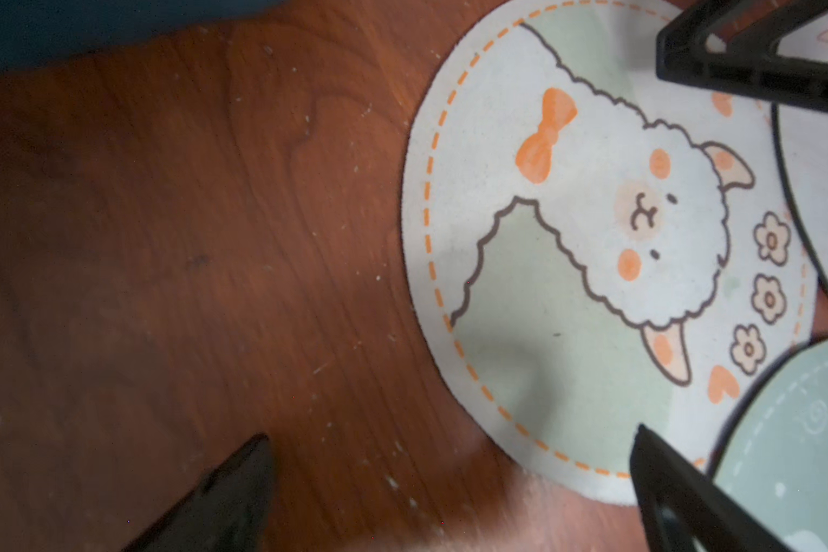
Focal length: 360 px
Depth reading at the orange bow seen at [533, 160]?
a) 6.2 cm
b) 3.0 cm
c) 26.8 cm
d) 12.9 cm
-> d) 12.9 cm
aligned with the orange bow seen at [533, 160] within 3.9 cm?
a) No
b) Yes
-> a) No
In 3D, how far are the fingertips from the bunny coaster seen at [612, 279]?
a) 16.6 cm
b) 7.5 cm
c) 11.2 cm
d) 24.8 cm
-> b) 7.5 cm
